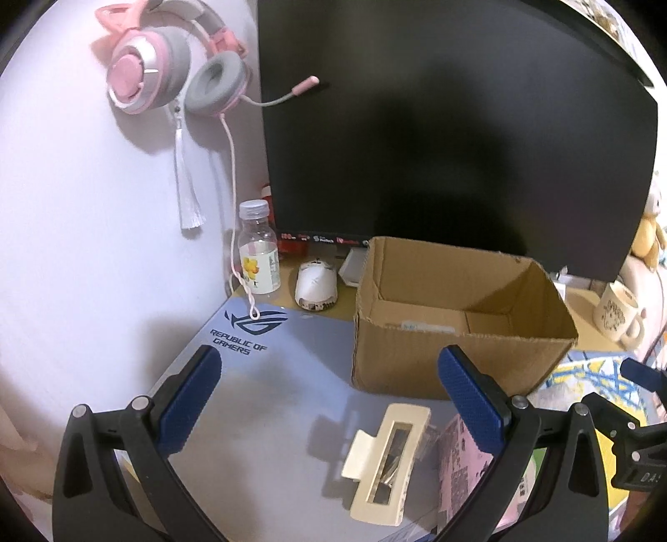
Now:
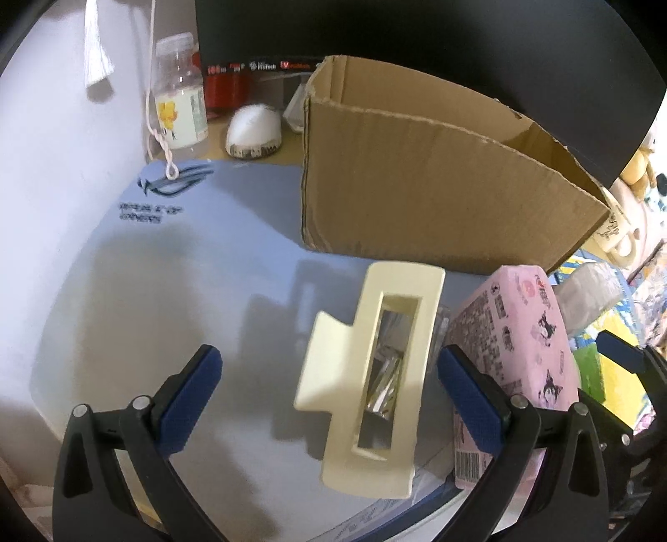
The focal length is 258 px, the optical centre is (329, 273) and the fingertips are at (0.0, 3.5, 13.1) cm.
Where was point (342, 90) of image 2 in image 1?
[382, 261]
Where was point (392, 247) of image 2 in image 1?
[407, 389]
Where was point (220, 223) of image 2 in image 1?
[295, 363]
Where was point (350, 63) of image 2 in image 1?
[387, 242]
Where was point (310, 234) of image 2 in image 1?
[357, 381]
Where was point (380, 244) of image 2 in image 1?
[400, 388]
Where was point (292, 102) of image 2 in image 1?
[345, 263]
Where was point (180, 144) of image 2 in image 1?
[260, 291]
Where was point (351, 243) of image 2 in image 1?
[382, 386]
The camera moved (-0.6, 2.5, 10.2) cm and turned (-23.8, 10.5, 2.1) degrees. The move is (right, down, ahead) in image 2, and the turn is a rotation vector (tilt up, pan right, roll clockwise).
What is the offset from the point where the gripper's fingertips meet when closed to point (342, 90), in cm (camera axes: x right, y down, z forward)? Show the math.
Same point in image 1: (382, 261)
Lens distortion: too large to triangulate
Depth ≈ 19.7 cm
Right of the camera ≈ 1.2 cm
Down from the camera ≈ -17.2 cm
Offset = (right, down, depth) - fingertips = (1.2, -17.2, 19.7) - (0.0, 3.5, 13.1) = (1.2, -20.7, 6.6) cm
If I closed now, would that point be between the fingertips? no
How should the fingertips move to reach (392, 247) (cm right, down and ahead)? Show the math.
Same point in image 1: (407, 389)
Lens distortion: too large to triangulate
Depth ≈ 15.8 cm
Right of the camera = (x - centre x) * depth / focal length = (392 - 329) * 15.8 / 258 = 3.9 cm
Down from the camera = (y - centre y) * depth / focal length = (247 - 273) * 15.8 / 258 = -1.6 cm
Offset = (right, down, depth) - fingertips = (3.9, -1.6, 15.8) - (0.0, 3.5, 13.1) = (3.9, -5.1, 2.7) cm
If I closed now, would that point be between the fingertips? no
